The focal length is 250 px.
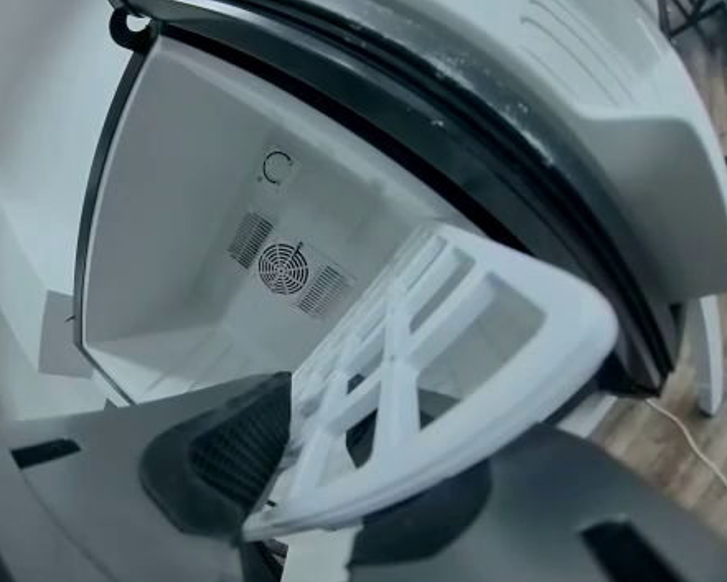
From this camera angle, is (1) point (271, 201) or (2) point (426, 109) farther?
(1) point (271, 201)

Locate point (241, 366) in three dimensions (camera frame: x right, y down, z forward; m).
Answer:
(-0.193, 0.129, 0.370)

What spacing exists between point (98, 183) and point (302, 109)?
0.185 meters

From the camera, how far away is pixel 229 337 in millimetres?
392

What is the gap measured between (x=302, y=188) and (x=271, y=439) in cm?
29.5

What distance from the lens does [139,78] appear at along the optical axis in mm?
91

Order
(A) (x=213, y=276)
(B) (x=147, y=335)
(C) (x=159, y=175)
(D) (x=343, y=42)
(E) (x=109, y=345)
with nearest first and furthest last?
(D) (x=343, y=42) < (C) (x=159, y=175) < (E) (x=109, y=345) < (B) (x=147, y=335) < (A) (x=213, y=276)

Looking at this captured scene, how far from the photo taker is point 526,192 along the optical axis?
7.9 cm

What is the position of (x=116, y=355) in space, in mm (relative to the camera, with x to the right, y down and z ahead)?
(-312, 97, 226)

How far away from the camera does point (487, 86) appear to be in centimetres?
6.5

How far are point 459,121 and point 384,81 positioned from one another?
2.8 centimetres

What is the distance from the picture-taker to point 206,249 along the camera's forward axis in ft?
1.113

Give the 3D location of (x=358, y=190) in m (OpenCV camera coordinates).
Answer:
(-0.004, -0.130, 0.306)

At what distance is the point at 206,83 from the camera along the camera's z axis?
13.7 centimetres

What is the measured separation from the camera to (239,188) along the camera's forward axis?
0.999ft

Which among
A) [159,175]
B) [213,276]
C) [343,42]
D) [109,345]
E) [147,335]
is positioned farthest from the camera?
[213,276]

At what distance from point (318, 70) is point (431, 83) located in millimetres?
43

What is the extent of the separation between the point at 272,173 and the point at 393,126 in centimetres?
27.1

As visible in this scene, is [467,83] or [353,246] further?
[353,246]

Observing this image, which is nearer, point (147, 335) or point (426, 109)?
point (426, 109)

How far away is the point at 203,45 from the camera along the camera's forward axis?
85mm

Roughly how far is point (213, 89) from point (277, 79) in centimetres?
11.7

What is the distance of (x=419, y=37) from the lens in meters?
0.060
